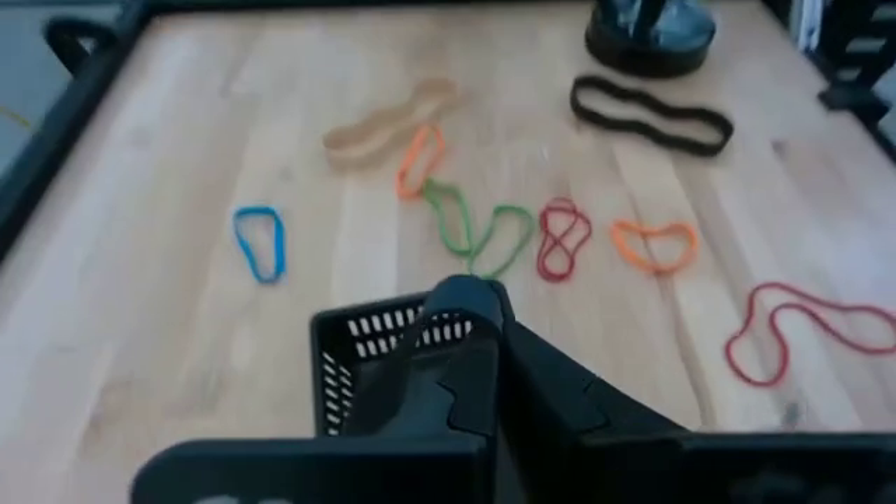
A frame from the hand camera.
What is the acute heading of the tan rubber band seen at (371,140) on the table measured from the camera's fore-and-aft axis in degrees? 48°.
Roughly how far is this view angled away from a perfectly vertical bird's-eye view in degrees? 34°.
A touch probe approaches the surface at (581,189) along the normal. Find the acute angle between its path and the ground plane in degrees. 90°.
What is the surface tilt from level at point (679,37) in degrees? 2°.
